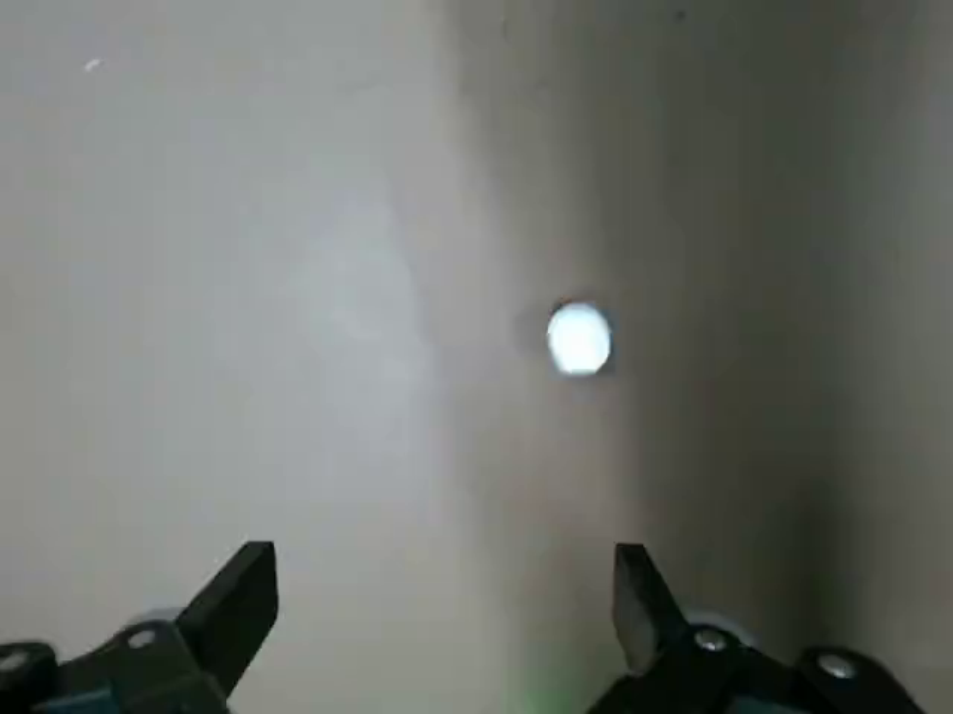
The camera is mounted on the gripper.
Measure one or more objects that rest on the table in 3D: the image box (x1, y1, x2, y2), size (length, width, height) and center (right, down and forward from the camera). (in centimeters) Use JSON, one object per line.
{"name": "white ball", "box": [548, 302, 612, 376], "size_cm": [4.3, 3.9, 2.0], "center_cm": [6.7, -1.3, 38.2]}

